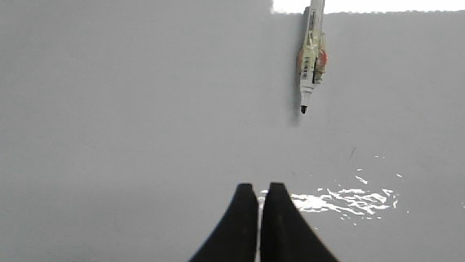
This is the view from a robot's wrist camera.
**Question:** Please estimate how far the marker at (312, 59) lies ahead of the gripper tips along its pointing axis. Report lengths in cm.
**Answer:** 29.3 cm in the pointing direction.

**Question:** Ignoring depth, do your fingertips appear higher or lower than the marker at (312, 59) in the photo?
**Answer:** The fingertips are lower in the photo.

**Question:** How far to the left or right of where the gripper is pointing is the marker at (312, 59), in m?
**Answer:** 0.056 m right, roughly.

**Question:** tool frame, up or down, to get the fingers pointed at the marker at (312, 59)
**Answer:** It's down.

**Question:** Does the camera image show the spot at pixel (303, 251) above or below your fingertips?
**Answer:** In the camera image, the spot at pixel (303, 251) is below the fingertips.

